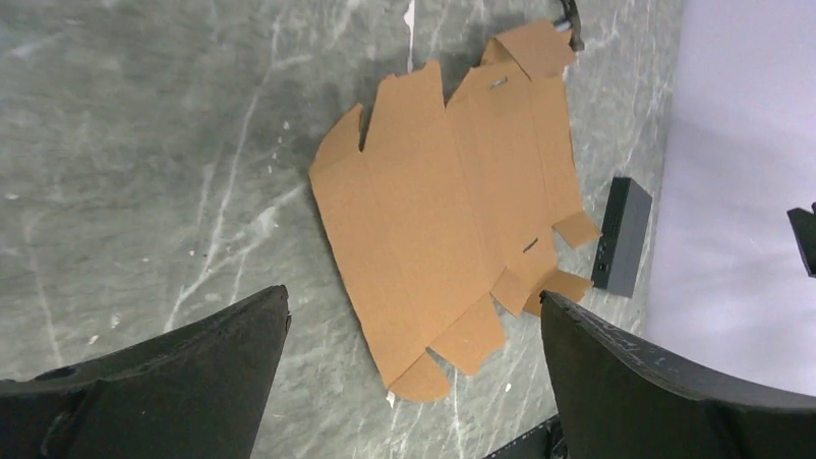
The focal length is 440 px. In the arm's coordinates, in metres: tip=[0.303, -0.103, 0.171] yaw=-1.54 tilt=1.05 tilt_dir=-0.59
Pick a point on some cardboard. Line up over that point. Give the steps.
Cardboard: at (448, 201)
Spot straight below the gripper: (229, 254)
Gap right in the picture ~ 0.170 m
Gap up in the picture ~ 0.032 m
Picture right, in the arm's axes = (cos(yaw), sin(yaw)) = (cos(-1.54), sin(-1.54)) = (0.031, -1.000)
Picture up, in the arm's axes = (-sin(yaw), cos(yaw)) = (1.000, 0.031)
Move = gap right * picture right + gap up * picture up = 0.170 * (0.031, -1.000) + 0.032 * (1.000, 0.031) = (0.037, -0.169) m
Goal = tip + move = (0.303, -0.103) + (0.037, -0.169) = (0.340, -0.272) m
Distance to move = sqrt(0.037**2 + (-0.169)**2) = 0.173 m
Lined up to begin with (within 0.02 m)? 0.173 >= 0.02, so no
